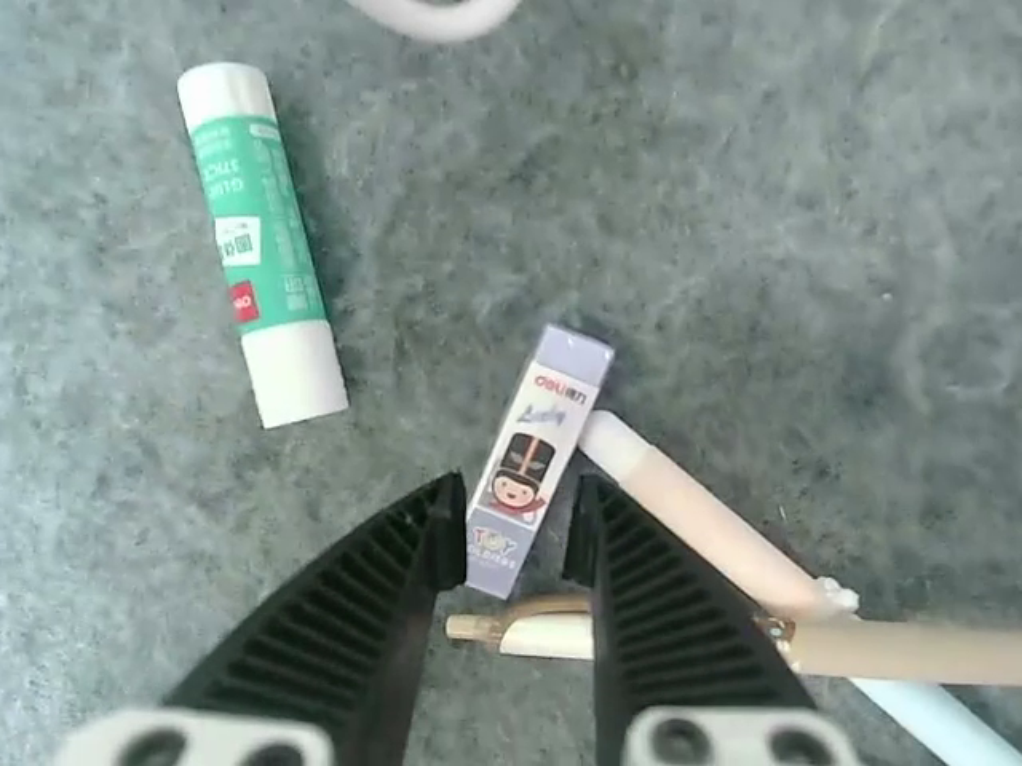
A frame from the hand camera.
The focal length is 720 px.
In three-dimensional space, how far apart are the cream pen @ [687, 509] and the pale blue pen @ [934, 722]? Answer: 7.0 centimetres
